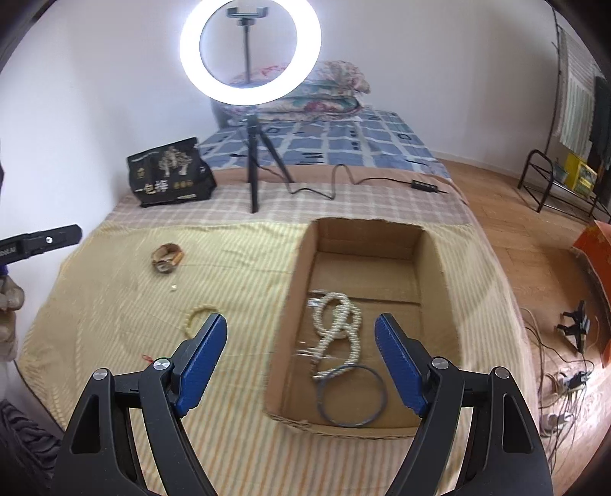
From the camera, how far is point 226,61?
38.79 inches

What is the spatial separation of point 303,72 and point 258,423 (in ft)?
1.62

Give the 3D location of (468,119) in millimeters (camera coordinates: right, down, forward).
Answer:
(1199, -957, 1157)

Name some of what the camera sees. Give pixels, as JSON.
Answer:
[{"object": "looped pearl necklace", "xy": [338, 324]}, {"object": "thin dark bangle", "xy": [351, 395]}, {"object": "ring light", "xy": [250, 52]}]

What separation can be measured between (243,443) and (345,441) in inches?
4.11

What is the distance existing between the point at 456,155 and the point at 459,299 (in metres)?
1.67

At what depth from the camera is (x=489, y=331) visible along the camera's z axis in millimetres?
234

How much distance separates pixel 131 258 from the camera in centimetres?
38.5

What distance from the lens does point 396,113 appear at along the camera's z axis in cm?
121.4

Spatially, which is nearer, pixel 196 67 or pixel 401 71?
pixel 196 67

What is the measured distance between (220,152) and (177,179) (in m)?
0.38

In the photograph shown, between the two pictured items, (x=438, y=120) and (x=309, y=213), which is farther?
(x=438, y=120)

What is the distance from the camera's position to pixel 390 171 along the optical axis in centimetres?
56.1

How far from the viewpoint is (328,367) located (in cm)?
23.2

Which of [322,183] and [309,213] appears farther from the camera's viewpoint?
[322,183]

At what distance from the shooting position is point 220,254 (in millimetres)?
376

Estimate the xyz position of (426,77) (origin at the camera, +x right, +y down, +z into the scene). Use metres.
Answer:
(0.823, -1.154, 1.050)

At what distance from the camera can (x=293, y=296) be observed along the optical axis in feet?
0.83
